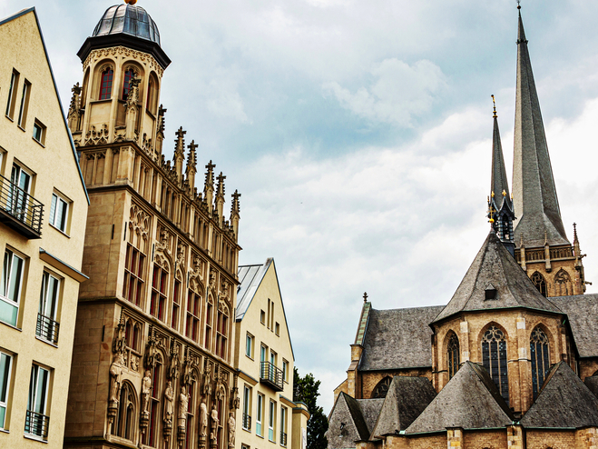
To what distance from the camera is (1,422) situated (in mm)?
19082

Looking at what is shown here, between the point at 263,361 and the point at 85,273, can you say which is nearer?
the point at 85,273

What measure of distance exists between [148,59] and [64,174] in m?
8.27

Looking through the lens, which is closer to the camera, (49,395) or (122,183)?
(49,395)

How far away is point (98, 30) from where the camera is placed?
2937 centimetres

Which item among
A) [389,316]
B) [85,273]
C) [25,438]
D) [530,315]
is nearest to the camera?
[25,438]

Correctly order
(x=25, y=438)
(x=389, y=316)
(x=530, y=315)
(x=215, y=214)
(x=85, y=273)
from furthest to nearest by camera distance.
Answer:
(x=389, y=316) > (x=530, y=315) > (x=215, y=214) > (x=85, y=273) > (x=25, y=438)

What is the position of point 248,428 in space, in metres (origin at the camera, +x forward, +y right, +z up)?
(33.99, -2.08, -8.34)

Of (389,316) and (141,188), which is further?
(389,316)

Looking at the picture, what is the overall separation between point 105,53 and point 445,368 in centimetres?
3651

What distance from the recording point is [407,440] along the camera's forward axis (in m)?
49.7

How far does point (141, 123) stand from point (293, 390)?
20.5m

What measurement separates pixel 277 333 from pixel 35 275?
64.4 ft

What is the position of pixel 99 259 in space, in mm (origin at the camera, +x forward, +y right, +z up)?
(24784, -5937, -1038)

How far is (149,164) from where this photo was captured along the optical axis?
89.0 ft

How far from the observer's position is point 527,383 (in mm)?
52924

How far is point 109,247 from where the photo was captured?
81.5 feet

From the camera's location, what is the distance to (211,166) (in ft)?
108

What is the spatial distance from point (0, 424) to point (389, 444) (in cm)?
3417

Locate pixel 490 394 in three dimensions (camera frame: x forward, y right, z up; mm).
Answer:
(50266, 11701, -10343)

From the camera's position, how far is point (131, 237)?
25.6 meters

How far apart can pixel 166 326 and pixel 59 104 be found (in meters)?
8.27

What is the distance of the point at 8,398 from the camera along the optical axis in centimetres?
1940
